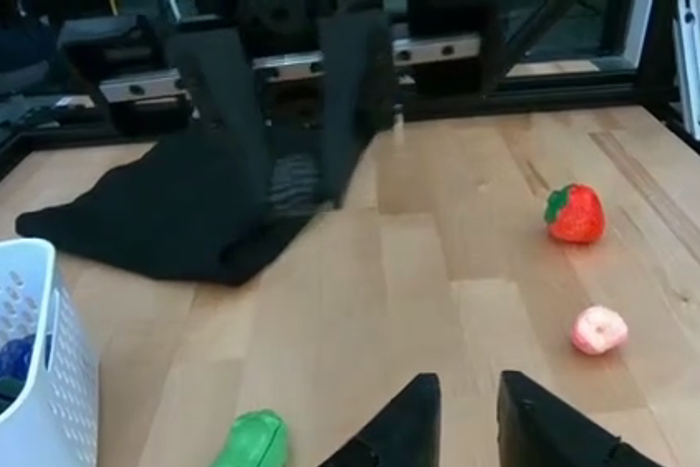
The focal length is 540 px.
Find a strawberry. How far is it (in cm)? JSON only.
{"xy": [573, 206], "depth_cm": 40.3}
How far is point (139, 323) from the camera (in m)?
0.369
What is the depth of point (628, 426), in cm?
29.2
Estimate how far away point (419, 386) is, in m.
0.097
